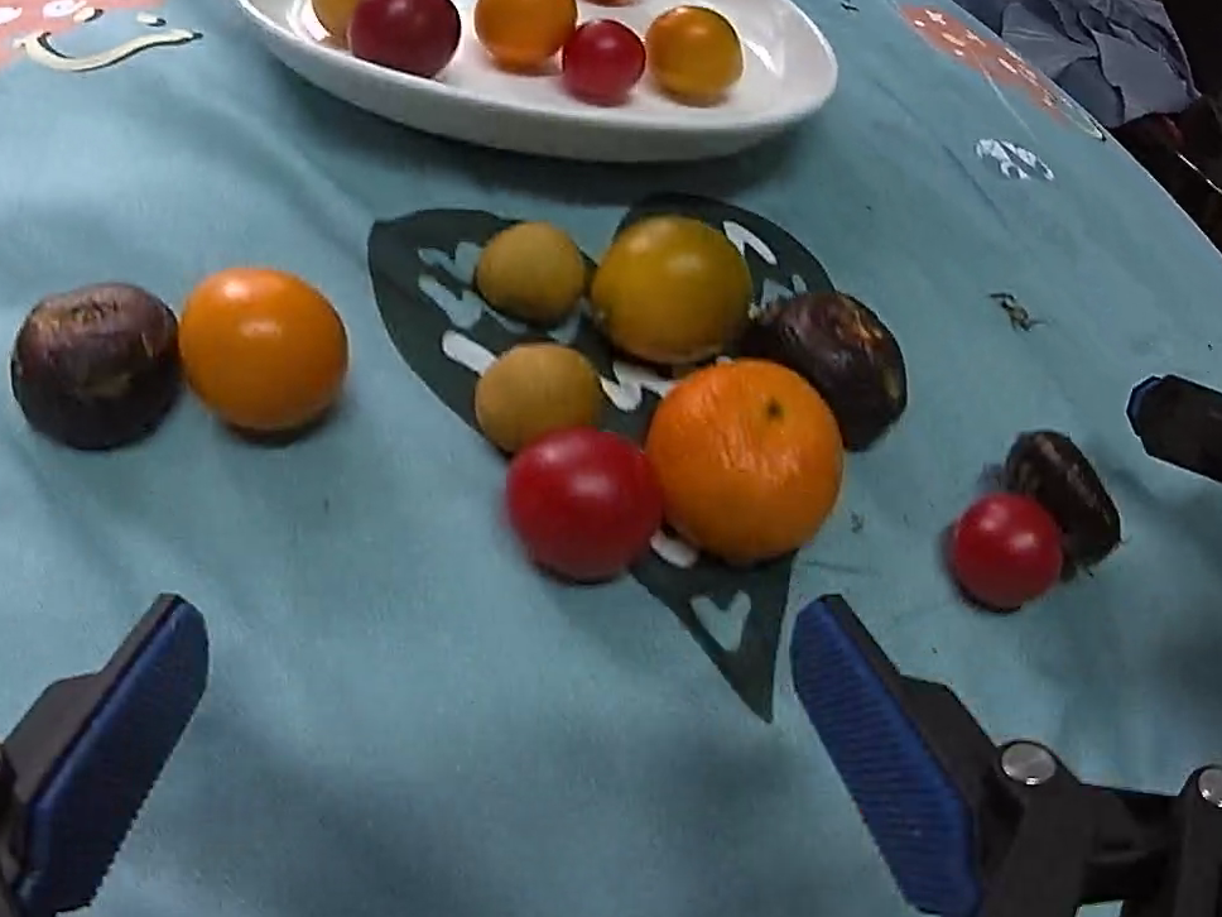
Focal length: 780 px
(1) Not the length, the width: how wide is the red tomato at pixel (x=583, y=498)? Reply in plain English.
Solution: The red tomato at pixel (x=583, y=498) measures 29 mm across.
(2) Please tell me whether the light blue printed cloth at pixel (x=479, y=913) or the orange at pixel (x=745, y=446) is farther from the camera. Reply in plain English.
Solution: Of the light blue printed cloth at pixel (x=479, y=913) and the orange at pixel (x=745, y=446), the one sitting further away is the orange.
